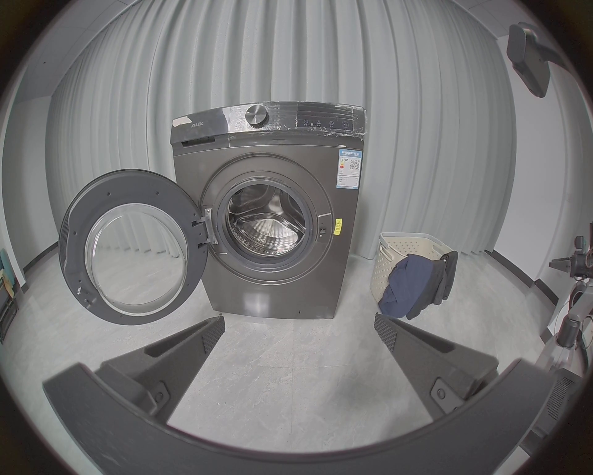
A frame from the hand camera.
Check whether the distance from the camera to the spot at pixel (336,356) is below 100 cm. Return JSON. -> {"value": true}
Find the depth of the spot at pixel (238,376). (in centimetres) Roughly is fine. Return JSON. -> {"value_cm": 47}
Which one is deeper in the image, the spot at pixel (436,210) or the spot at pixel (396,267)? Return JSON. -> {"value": "spot at pixel (436,210)"}
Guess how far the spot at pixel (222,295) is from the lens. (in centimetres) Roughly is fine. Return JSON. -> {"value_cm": 67}
